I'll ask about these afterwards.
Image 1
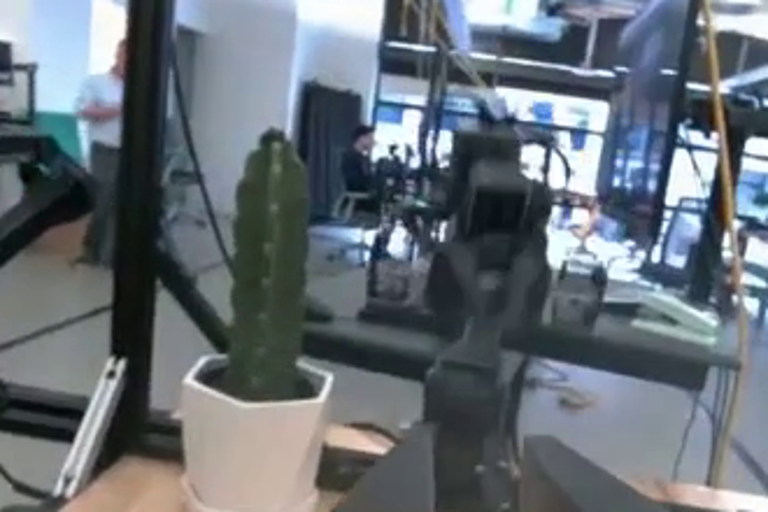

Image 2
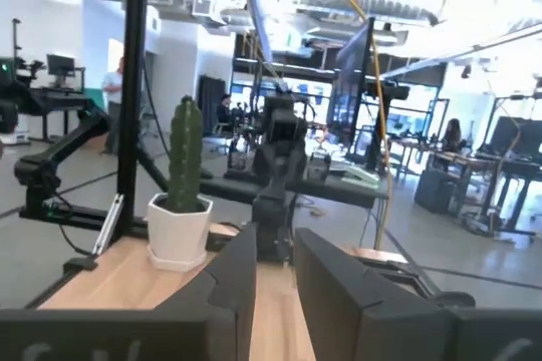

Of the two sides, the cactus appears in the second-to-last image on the left.
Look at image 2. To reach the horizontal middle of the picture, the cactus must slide right.
